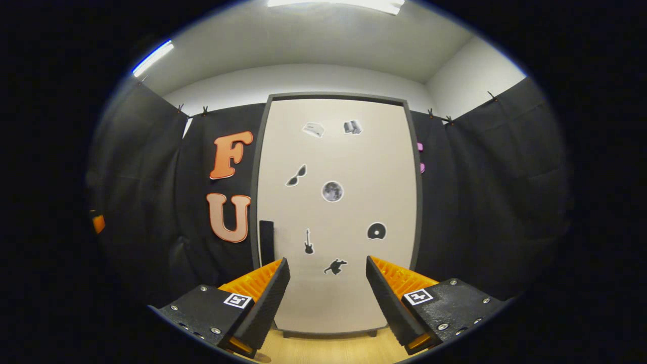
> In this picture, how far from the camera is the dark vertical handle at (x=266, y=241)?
Around 12 in.
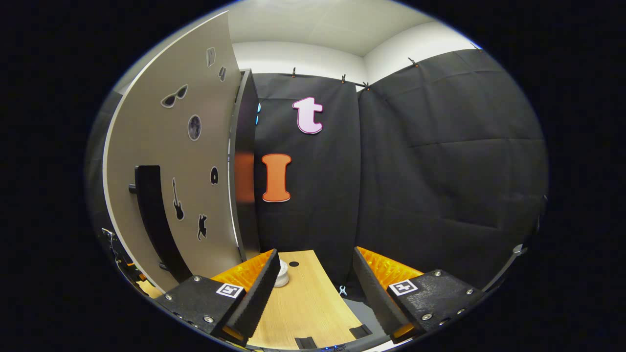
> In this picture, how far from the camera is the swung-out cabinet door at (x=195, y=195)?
Around 9 in.
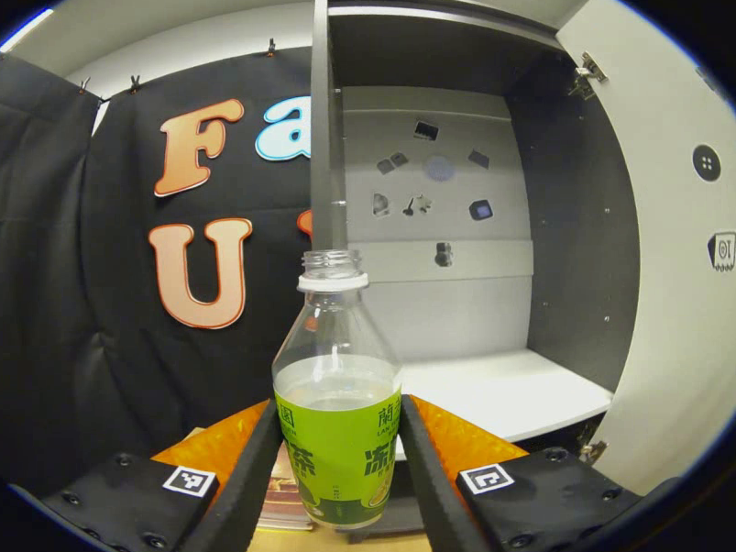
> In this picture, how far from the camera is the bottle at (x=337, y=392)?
Around 4 in.
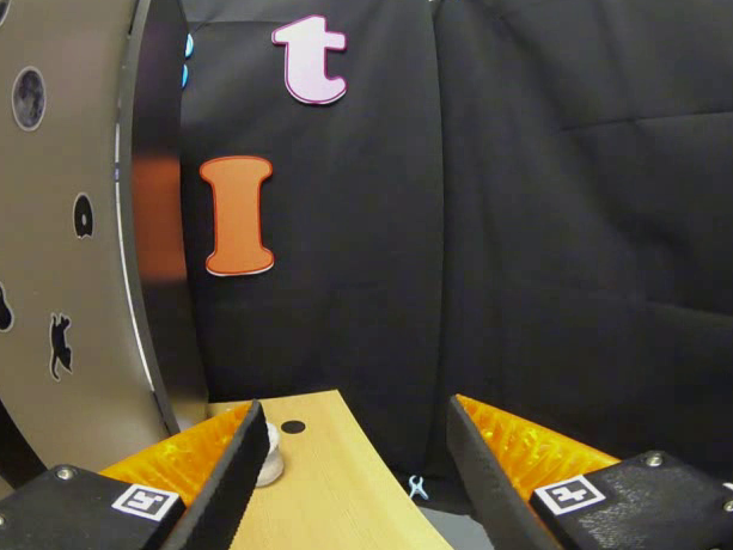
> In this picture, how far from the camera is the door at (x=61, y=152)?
Around 9 in.
